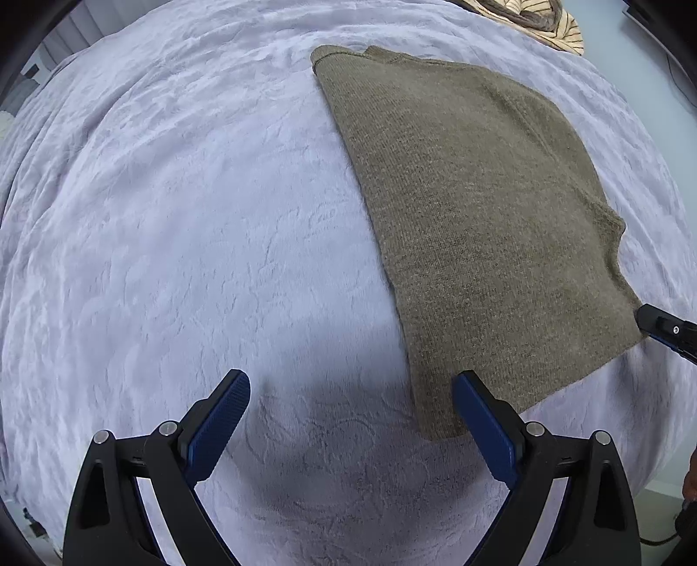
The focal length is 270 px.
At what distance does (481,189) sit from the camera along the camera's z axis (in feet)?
0.43

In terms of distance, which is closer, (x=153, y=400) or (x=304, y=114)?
(x=153, y=400)

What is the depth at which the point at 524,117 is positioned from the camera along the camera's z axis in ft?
0.50

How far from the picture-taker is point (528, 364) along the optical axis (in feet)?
0.38

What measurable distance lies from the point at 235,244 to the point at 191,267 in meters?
0.04

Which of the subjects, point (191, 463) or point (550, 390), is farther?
point (550, 390)

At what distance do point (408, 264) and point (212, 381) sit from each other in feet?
0.43

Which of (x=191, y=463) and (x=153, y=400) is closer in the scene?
(x=191, y=463)

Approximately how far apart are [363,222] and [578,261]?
0.14 metres

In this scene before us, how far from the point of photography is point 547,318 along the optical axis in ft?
0.39

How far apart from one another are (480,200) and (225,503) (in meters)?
0.24

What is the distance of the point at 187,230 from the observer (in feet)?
0.53

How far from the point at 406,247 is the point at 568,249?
0.11 m

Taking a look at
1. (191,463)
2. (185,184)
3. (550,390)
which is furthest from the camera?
(185,184)

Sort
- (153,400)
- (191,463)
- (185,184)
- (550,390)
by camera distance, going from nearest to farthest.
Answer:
(191,463) < (550,390) < (153,400) < (185,184)

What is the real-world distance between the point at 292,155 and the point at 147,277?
0.14m

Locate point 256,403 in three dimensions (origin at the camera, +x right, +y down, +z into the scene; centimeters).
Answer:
(-5.4, 6.1, 14.0)

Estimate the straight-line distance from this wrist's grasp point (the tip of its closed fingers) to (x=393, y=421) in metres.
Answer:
0.04

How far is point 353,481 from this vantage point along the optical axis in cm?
13.0

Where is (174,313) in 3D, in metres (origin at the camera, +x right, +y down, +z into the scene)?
(-0.116, 0.011, 0.150)

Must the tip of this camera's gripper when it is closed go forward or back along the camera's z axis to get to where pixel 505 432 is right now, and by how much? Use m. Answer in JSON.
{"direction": "back", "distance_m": 0.065}

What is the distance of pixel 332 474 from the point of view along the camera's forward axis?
131 mm

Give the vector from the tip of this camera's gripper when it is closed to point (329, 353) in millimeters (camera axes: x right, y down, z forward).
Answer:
(-11, -4, 16)

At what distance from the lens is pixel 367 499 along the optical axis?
12.7cm

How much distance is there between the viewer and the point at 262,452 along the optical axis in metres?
0.13

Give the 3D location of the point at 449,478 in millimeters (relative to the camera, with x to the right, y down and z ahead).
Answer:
(60, 111, 129)

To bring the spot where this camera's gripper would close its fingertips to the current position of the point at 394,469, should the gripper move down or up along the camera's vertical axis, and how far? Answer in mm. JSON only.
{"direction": "down", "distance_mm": 65}
